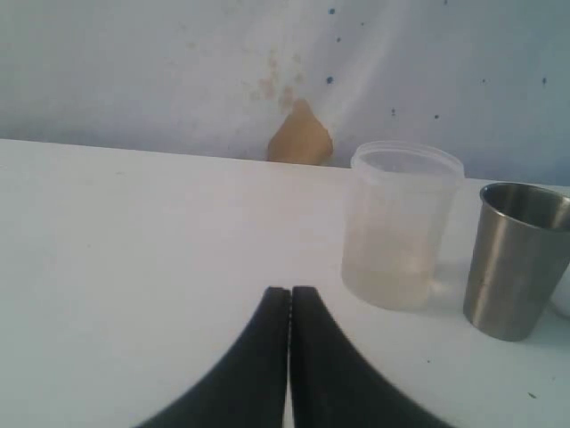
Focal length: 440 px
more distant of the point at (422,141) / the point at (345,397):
The point at (422,141)
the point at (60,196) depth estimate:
560 mm
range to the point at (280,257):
483 mm
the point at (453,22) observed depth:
642 mm
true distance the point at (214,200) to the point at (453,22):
429 mm
